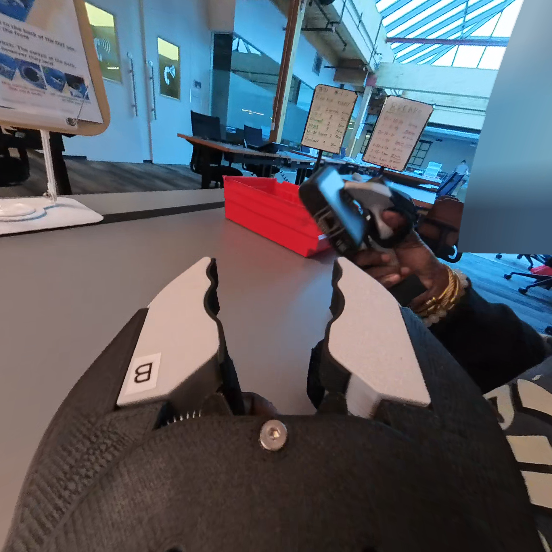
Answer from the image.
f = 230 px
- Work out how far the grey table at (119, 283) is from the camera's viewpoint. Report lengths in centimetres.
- approx. 30cm
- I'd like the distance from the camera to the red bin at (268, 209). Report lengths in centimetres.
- approx. 51cm
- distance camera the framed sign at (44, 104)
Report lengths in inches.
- approx. 14in
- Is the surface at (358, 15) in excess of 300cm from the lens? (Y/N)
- Y
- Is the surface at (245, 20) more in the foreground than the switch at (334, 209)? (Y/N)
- N
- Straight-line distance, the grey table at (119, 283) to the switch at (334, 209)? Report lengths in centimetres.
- approx. 29cm
